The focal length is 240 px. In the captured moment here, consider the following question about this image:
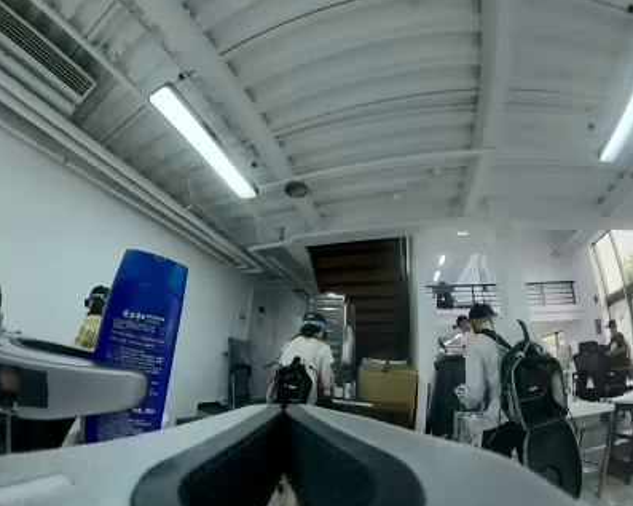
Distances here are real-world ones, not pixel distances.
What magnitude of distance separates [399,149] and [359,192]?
667 mm

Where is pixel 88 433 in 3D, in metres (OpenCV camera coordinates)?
(-0.145, 0.112, 0.086)

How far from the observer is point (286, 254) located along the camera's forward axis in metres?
3.747

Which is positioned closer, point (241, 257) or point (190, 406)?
point (190, 406)

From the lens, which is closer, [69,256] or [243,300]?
[69,256]

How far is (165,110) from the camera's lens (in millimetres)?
1343

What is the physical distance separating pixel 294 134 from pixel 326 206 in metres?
1.040

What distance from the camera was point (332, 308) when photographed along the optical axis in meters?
2.774

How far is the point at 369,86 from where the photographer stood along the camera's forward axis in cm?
155.4

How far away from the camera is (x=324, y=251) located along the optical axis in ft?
11.306

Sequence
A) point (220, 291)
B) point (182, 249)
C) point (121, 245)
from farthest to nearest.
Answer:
point (220, 291) → point (182, 249) → point (121, 245)

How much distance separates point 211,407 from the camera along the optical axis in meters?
2.642

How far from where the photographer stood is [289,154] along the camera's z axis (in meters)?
2.141

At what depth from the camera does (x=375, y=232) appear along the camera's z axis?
2.804 metres

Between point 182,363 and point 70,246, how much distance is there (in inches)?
74.69

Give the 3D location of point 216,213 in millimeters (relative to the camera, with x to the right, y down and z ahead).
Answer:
(-1300, -549, 2988)

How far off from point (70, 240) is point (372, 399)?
10.855 ft

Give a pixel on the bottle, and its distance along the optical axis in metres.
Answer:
(136, 339), 0.126 metres
